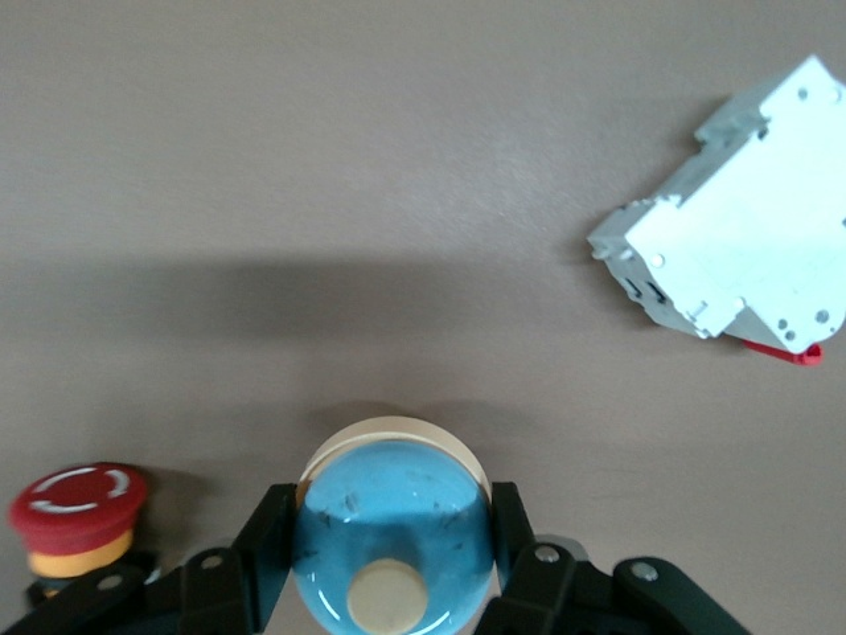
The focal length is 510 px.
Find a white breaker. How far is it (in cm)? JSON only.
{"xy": [732, 250], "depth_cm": 15.1}
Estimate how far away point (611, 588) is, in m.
0.11
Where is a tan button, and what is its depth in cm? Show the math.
Pixel: (386, 595)
Edges: (348, 596), (427, 596)
Span in pixels = 427 − 348 = 79 px
True span ≈ 1.9 cm
Depth = focal length × true span ÷ span in pixels = 510 × 1.9 ÷ 79 = 12.3 cm
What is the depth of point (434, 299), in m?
0.18
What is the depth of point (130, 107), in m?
0.17
